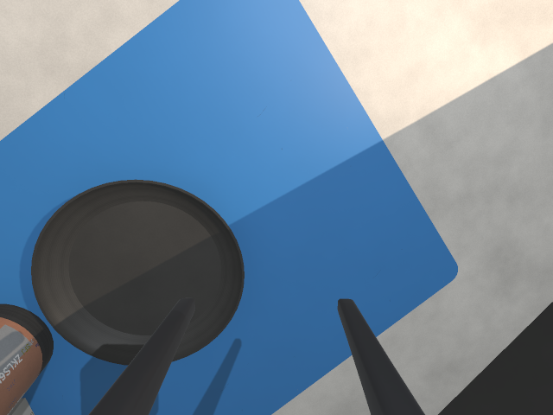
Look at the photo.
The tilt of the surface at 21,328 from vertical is 1 degree.
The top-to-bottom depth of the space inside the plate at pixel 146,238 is 1.2 cm.
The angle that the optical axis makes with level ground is 74 degrees.
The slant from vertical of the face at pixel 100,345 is 50 degrees.
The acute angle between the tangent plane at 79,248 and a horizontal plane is 0 degrees.
